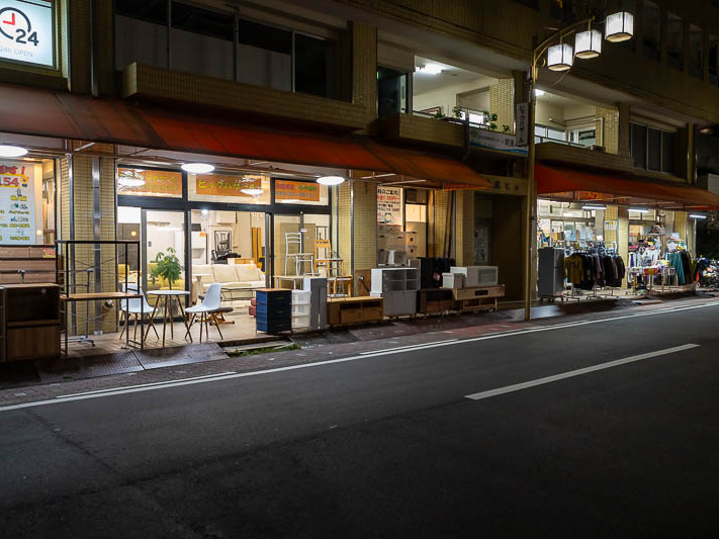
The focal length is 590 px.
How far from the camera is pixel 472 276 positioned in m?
17.0

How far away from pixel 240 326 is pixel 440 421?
8382 millimetres

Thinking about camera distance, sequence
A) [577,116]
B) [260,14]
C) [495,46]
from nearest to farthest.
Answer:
1. [260,14]
2. [495,46]
3. [577,116]

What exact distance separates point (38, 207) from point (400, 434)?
10004 millimetres

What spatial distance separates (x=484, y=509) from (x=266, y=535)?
1.57 metres

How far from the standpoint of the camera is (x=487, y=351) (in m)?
10.9

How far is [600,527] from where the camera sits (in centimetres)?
399

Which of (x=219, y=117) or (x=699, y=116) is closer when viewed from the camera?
(x=219, y=117)

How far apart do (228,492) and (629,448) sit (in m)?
3.69

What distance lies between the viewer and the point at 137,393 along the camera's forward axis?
789 cm

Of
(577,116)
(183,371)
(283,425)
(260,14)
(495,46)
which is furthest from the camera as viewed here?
(577,116)

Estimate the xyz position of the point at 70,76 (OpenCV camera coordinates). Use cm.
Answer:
(-560, -374, 1156)

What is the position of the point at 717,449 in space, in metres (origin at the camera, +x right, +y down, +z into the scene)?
(3.37, 1.70, 5.51)

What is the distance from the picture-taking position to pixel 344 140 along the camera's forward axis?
15385 mm

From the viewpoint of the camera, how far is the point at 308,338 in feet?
41.5

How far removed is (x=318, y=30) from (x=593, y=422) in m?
12.8

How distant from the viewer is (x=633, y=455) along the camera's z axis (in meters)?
5.37

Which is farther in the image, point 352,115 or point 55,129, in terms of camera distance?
point 352,115

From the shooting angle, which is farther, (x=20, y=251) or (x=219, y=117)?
(x=219, y=117)

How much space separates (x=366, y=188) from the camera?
16843mm

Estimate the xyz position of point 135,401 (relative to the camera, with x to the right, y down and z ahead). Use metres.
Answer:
(-2.80, 1.65, 7.44)

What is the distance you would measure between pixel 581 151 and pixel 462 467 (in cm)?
1931

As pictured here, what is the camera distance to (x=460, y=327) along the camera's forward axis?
48.6 feet
